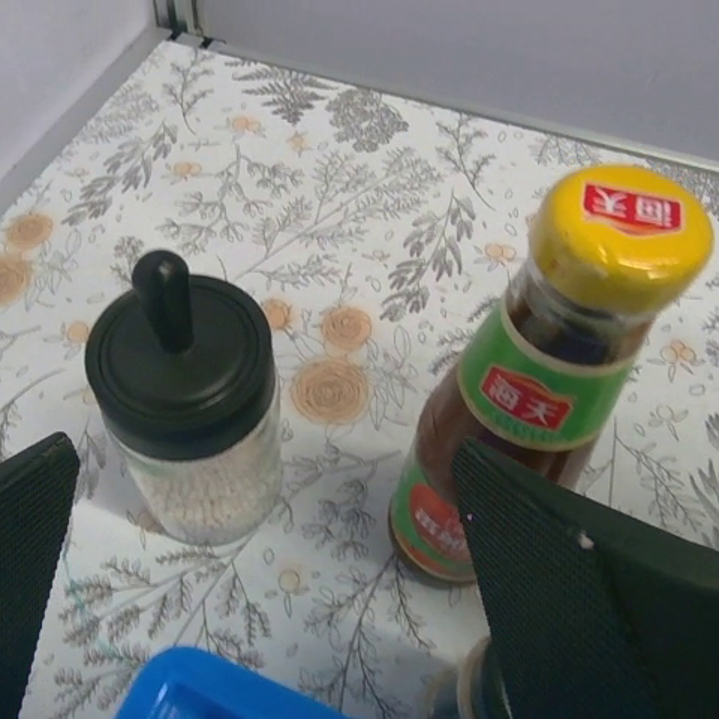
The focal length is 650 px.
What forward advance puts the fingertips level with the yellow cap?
1.8 centimetres
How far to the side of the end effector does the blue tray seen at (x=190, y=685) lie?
left: 2.1 centimetres
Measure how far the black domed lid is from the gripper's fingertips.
6.1 centimetres
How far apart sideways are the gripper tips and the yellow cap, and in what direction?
right: 6.9 centimetres
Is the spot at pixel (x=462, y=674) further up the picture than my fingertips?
no
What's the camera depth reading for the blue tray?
17.9 centimetres
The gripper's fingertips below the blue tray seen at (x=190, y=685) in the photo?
no
